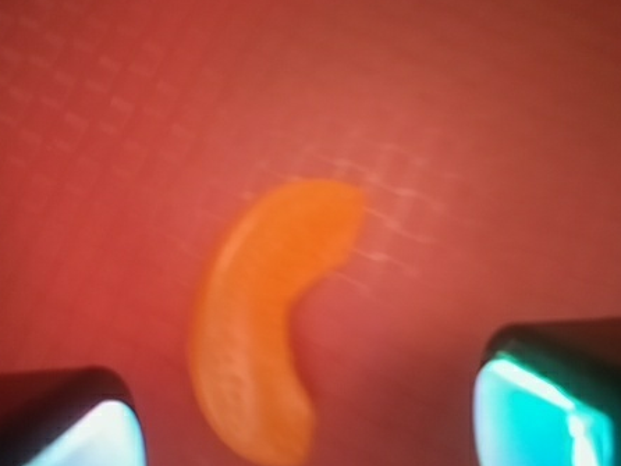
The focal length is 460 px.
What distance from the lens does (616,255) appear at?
0.358 ft

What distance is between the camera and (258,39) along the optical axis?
0.378 ft

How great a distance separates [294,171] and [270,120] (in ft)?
0.047

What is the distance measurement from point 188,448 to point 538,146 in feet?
0.363

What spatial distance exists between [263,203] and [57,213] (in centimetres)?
5.2

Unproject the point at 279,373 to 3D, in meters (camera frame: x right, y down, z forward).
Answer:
(-0.007, 0.030, 0.099)

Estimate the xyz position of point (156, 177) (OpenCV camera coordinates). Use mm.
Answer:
(-37, -13, 111)

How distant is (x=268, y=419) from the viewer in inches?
3.79

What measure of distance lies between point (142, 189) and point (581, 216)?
10.7cm

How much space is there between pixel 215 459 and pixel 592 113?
0.125m

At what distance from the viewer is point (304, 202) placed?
4.05 inches

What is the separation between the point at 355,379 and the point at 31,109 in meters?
0.104

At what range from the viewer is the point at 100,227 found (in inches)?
4.30

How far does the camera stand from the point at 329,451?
0.339ft

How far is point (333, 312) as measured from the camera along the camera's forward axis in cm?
10.7

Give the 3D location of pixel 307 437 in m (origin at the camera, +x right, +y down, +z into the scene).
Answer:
(-0.001, 0.045, 0.099)

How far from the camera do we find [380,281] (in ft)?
0.354

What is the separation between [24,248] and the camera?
0.109m
